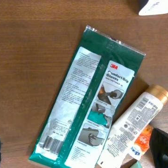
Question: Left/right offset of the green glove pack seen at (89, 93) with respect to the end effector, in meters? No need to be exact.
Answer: 0.03 meters right

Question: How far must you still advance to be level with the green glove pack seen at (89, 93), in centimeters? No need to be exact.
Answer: about 20 centimeters

